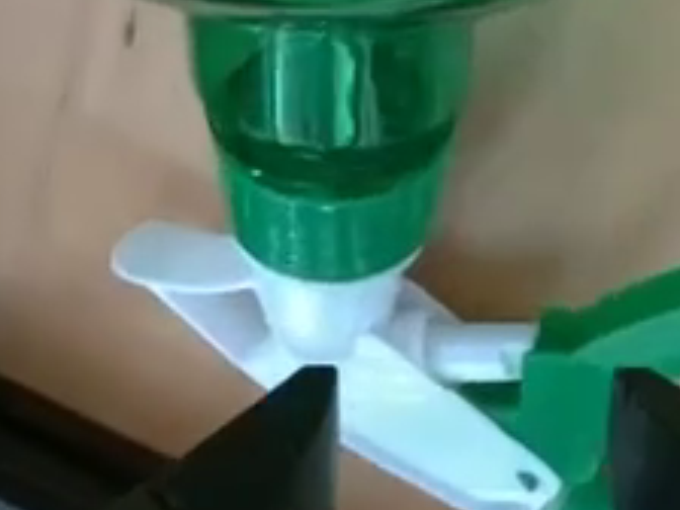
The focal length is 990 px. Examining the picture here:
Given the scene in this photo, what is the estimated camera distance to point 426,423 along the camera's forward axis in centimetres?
13.3

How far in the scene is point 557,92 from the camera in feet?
0.481

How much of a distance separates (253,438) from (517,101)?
0.082 meters

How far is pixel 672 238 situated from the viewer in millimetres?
151

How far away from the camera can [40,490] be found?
17.8 cm

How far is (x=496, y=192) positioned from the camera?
15.5 centimetres

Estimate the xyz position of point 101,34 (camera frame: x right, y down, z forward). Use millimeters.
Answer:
(-39, -36, 161)

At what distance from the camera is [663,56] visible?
141mm

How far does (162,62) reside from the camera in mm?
160

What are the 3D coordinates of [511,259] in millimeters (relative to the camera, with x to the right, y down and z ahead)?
(28, 1, 159)

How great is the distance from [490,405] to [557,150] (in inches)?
1.63

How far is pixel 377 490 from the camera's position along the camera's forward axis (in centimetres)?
18.5

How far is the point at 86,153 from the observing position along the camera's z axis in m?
0.170

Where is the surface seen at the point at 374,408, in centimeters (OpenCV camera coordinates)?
(0.5, 2.0, 13.2)
